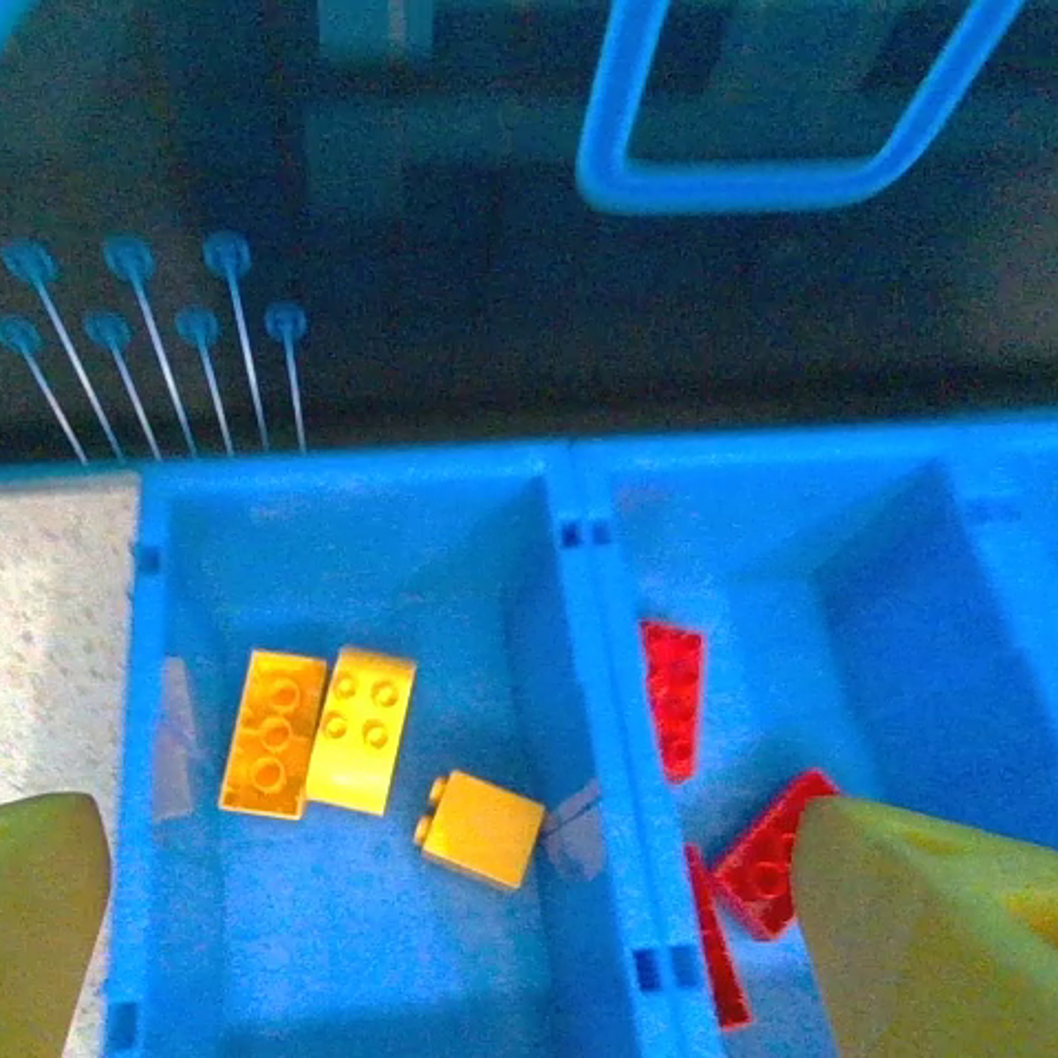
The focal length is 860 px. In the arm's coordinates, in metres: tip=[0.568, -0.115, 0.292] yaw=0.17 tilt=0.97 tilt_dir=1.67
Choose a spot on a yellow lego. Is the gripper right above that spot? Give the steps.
Yellow lego: at (481, 832)
Where the gripper would land: (384, 949)
Offset right in the picture ≈ 0.034 m
Offset up in the picture ≈ 0.039 m
Picture right, in the arm's axes = (cos(yaw), sin(yaw)) = (cos(0.17), sin(0.17)) = (0.986, 0.169)
Picture up, in the arm's axes = (-sin(yaw), cos(yaw)) = (-0.169, 0.986)
Move = offset right * picture right + offset up * picture up = 0.034 * (0.986, 0.169) + 0.039 * (-0.169, 0.986) = (0.027, 0.044) m
Goal = tip + move = (0.568, -0.115) + (0.027, 0.044) = (0.595, -0.071) m
Distance to move = sqrt(0.027^2 + 0.044^2) = 0.052 m
Lined up (within 0.02 m)? 0.052 >= 0.02, so no
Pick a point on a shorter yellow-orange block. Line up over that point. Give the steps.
Shorter yellow-orange block: at (270, 750)
Where the gripper would land: (384, 949)
Offset right in the picture ≈ -0.049 m
Offset up in the picture ≈ 0.070 m
Picture right, in the arm's axes = (cos(yaw), sin(yaw)) = (cos(0.17), sin(0.17)) = (0.986, 0.169)
Picture up, in the arm's axes = (-sin(yaw), cos(yaw)) = (-0.169, 0.986)
Move = offset right * picture right + offset up * picture up = -0.049 * (0.986, 0.169) + 0.070 * (-0.169, 0.986) = (-0.060, 0.061) m
Goal = tip + move = (0.568, -0.115) + (-0.060, 0.061) = (0.508, -0.054) m
Distance to move = sqrt((-0.060)^2 + 0.061^2) = 0.086 m
Lined up before moving (within 0.02 m)? 0.086 >= 0.02, so no
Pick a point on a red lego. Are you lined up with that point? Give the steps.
Red lego: at (671, 649)
Where the gripper would land: (384, 949)
Offset right in the picture ≈ 0.120 m
Offset up in the picture ≈ 0.117 m
Picture right, in the arm's axes = (cos(yaw), sin(yaw)) = (cos(0.17), sin(0.17)) = (0.986, 0.169)
Picture up, in the arm's axes = (-sin(yaw), cos(yaw)) = (-0.169, 0.986)
Move = offset right * picture right + offset up * picture up = 0.120 * (0.986, 0.169) + 0.117 * (-0.169, 0.986) = (0.099, 0.136) m
Goal = tip + move = (0.568, -0.115) + (0.099, 0.136) = (0.667, 0.021) m
Distance to move = sqrt(0.099^2 + 0.136^2) = 0.168 m
Lined up (within 0.02 m)? 0.168 >= 0.02, so no
